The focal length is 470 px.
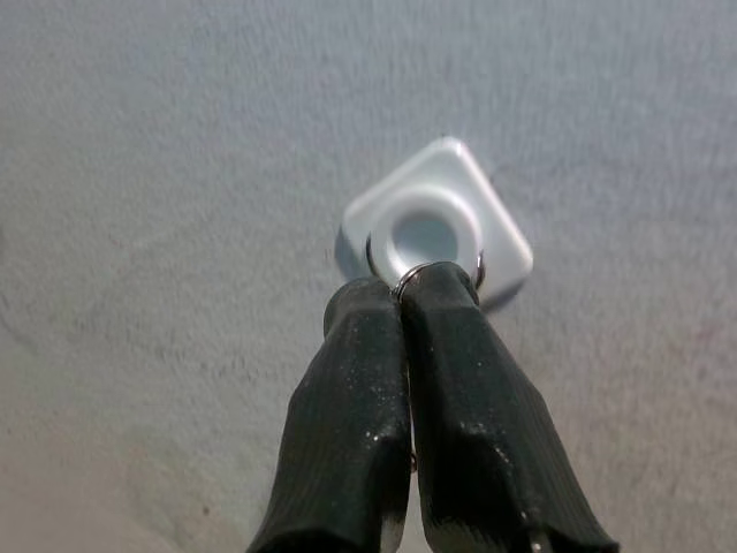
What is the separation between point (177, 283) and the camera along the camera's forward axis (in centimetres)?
15.7

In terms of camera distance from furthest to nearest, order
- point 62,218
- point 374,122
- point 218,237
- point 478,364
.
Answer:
point 62,218
point 218,237
point 374,122
point 478,364

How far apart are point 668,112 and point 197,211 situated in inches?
5.03

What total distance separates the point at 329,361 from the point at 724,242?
0.09 meters

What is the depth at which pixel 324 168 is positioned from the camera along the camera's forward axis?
0.13 meters

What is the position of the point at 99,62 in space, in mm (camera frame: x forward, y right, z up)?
(158, -88, 70)

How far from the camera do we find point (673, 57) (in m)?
0.09

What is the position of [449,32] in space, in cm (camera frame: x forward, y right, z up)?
(11.1, 2.1, 5.6)

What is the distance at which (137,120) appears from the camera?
0.15 m

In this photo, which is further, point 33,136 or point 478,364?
point 33,136

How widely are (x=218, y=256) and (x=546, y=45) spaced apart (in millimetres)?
107

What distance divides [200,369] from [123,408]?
0.05 meters

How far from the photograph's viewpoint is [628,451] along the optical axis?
0.11 meters

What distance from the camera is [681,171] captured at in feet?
0.31

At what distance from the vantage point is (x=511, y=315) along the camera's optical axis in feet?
0.38

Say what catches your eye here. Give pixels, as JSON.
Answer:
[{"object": "key ring", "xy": [422, 274]}]

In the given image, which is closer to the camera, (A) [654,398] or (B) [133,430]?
(A) [654,398]

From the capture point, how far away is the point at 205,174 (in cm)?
14.7
